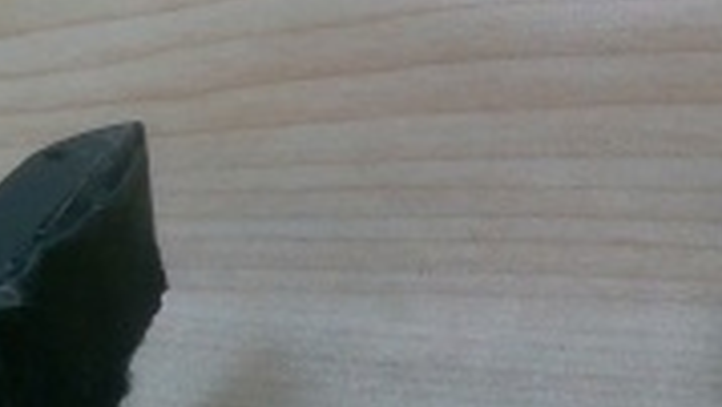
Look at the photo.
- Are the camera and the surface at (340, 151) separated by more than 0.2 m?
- No.
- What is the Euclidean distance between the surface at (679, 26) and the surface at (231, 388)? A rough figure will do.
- Roughly 0.09 m.
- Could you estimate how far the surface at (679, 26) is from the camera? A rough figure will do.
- Roughly 0.13 m.
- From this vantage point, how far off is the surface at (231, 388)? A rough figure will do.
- Roughly 0.12 m.
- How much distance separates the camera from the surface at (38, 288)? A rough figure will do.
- Roughly 0.07 m.
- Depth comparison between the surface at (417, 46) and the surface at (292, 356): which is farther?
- The surface at (417, 46).
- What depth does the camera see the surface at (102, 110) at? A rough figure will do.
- Roughly 0.14 m.
